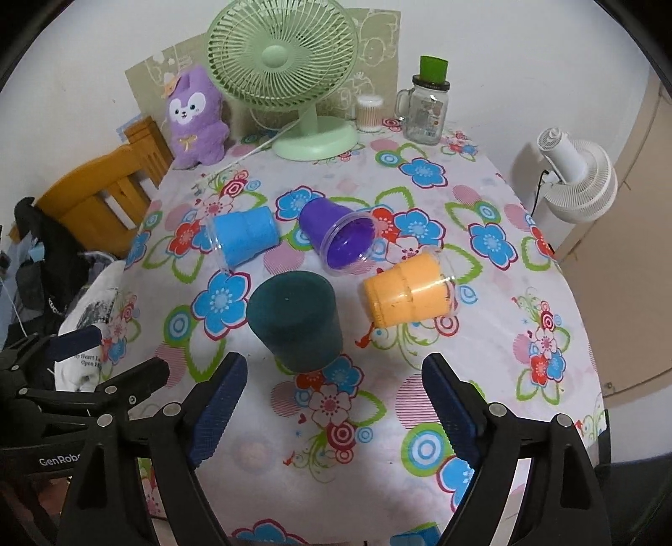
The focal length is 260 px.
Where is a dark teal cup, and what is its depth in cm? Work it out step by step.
Pixel: (294, 321)
Edge pixels: (251, 330), (338, 315)
Span in the image = √((338 - 251)² + (330 - 315)²) = 88 px
Actual span ≈ 6.1 cm
Distance from the camera = focal length · actual span / span in the image = 260 · 6.1 / 88 = 18.0 cm
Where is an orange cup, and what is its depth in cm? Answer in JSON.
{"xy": [409, 289], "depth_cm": 22.6}
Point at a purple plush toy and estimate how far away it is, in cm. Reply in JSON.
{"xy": [194, 122], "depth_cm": 37.7}
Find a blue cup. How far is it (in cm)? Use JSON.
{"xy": [243, 240], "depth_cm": 28.2}
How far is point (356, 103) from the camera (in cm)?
43.9
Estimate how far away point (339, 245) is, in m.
0.31
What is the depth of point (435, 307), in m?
0.23
